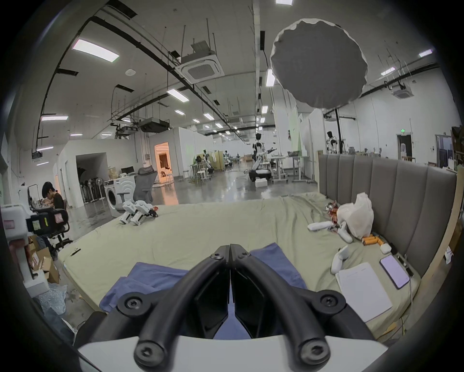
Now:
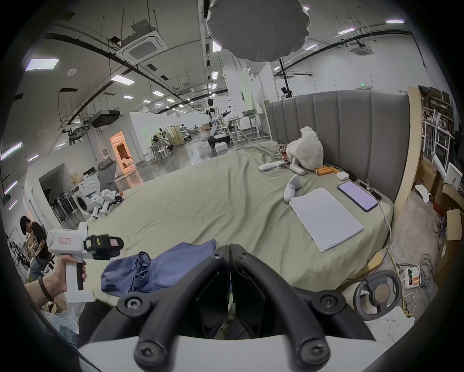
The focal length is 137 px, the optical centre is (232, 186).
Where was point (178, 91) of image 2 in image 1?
[227, 118]
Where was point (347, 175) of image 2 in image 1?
[390, 248]
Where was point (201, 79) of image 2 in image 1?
[250, 111]
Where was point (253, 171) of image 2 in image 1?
[301, 228]
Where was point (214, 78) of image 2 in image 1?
[263, 112]
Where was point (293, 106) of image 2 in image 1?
[350, 166]
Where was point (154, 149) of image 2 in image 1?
[195, 168]
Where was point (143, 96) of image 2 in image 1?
[194, 115]
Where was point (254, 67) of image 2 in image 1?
[302, 107]
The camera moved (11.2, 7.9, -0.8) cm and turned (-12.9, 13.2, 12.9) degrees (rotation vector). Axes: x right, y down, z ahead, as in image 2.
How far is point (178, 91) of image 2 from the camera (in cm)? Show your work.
Same point in image 1: (227, 118)
Lens distortion: too large to triangulate
Depth by eye ~ 623.4 cm
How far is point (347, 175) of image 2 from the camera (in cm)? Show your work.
Same point in image 1: (390, 248)
Lens distortion: too large to triangulate
Depth by eye ~ 43.7 cm
